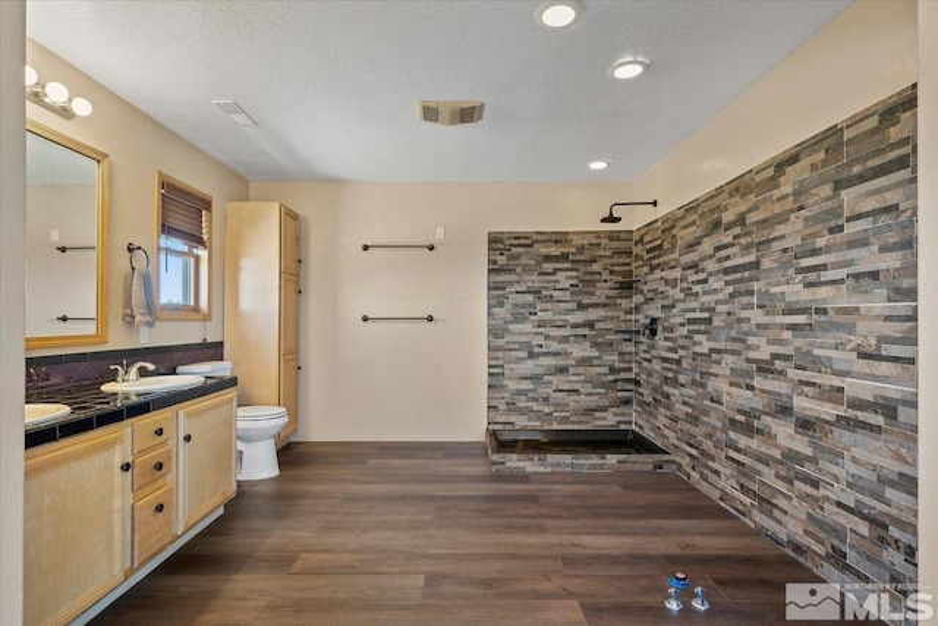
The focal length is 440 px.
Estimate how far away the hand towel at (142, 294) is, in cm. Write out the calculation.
Opposite edges: (141, 268), (144, 327)
True size ≈ 34.0 cm
Apparent size = √((144 - 141)² + (327 - 268)²) = 59 px
Depth = focal length × true size / apparent size = 440 × 34.0 / 59 = 253.6 cm
